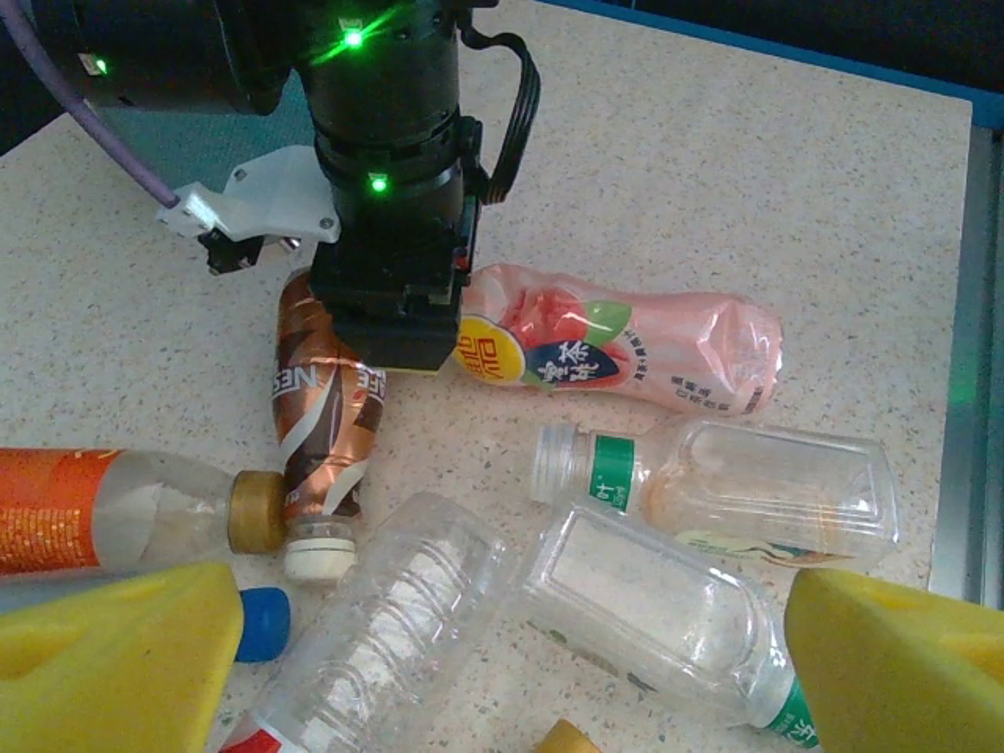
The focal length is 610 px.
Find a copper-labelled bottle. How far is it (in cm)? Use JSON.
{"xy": [325, 392], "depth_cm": 30.1}
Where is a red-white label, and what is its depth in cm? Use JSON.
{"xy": [50, 487], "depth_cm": 26.8}
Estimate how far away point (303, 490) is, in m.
0.29
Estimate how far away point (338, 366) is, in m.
0.31
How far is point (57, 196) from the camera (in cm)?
45.9
